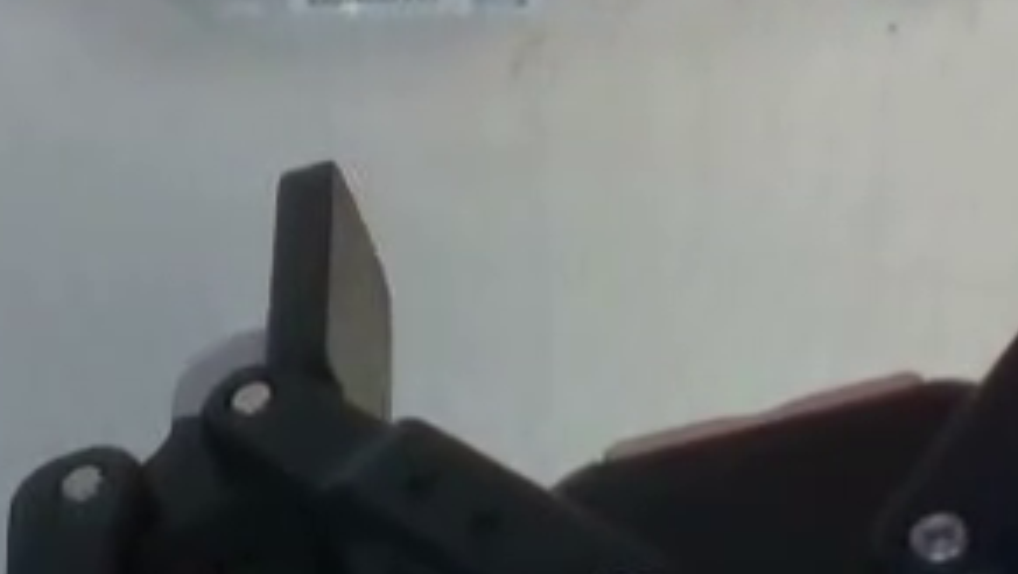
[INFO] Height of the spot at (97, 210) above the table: 0 millimeters
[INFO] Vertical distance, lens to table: 433 millimeters
